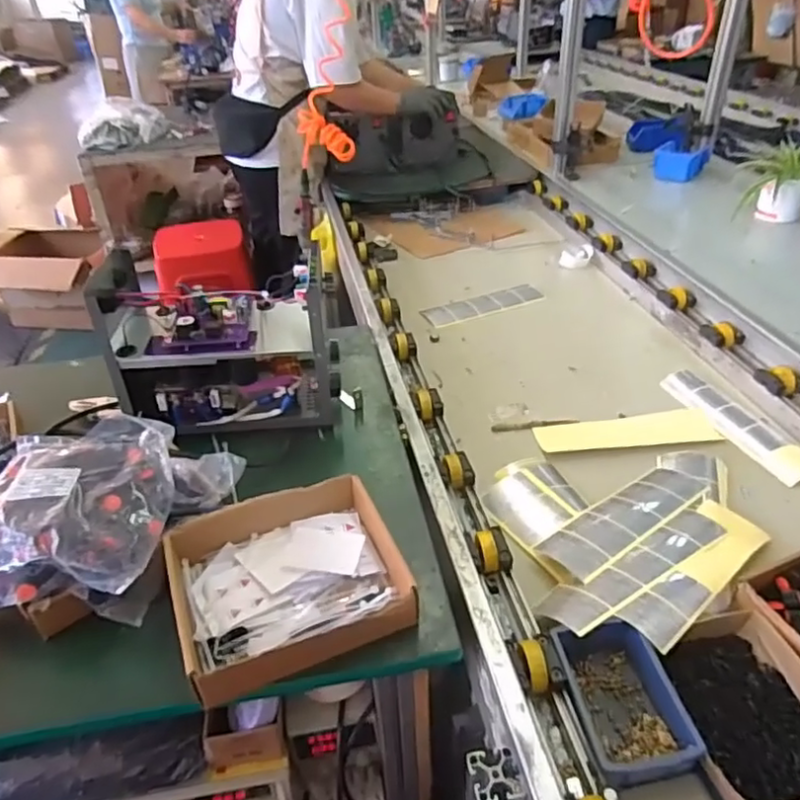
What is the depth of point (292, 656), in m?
0.598
